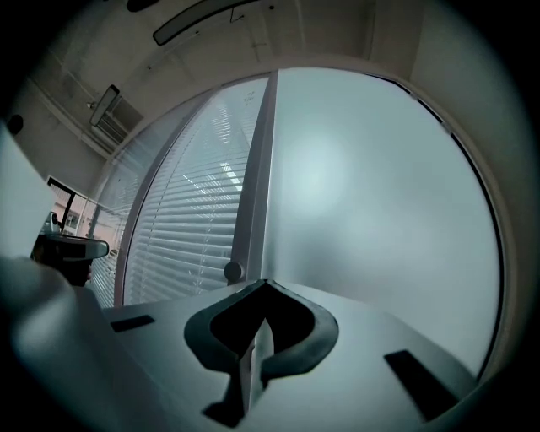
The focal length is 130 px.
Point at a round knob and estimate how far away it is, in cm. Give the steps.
Pixel: (233, 272)
Opposite edges: (232, 261), (232, 283)
Size in the image = 283 - 261 = 22 px
Actual size ≈ 3.3 cm
Distance = focal length · actual size / size in the image = 130 · 3.3 / 22 = 19.5 cm
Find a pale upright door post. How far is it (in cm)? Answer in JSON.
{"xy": [256, 170], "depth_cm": 25.3}
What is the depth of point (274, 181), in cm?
24.8
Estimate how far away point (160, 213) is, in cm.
30.6
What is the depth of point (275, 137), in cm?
29.7
